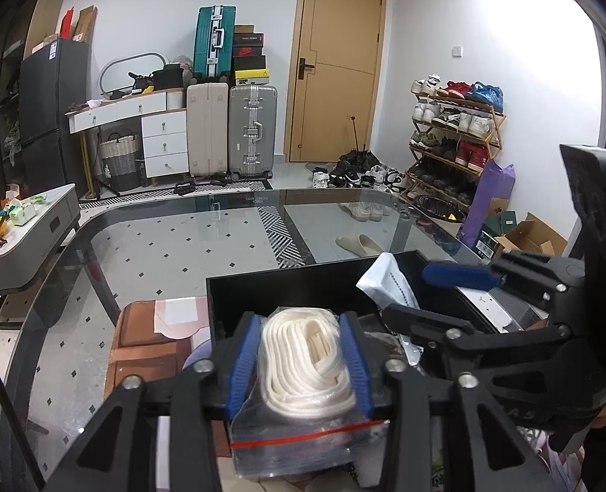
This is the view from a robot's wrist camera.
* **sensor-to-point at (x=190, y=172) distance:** 67.1 in
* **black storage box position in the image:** (x=285, y=285)
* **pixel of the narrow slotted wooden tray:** narrow slotted wooden tray not found
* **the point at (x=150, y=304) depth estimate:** 8.5 in
